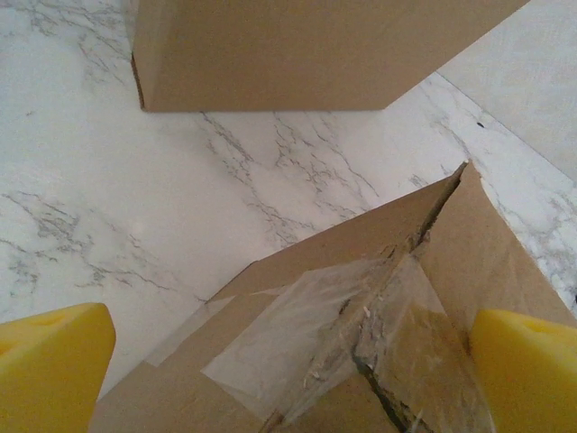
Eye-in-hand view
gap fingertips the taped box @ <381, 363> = 3.0cm
